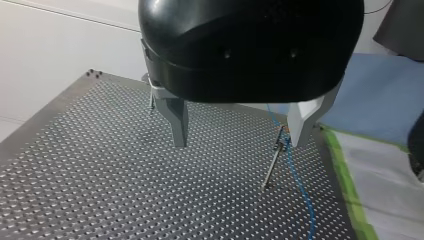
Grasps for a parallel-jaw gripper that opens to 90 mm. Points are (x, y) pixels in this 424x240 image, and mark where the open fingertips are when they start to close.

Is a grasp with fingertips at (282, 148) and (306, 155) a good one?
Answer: No

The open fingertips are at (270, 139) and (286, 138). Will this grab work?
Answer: Yes

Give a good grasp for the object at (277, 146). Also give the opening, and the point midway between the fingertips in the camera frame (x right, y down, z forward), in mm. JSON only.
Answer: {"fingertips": [[274, 131], [287, 144]], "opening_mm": 47, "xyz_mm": [141, 19, 655]}

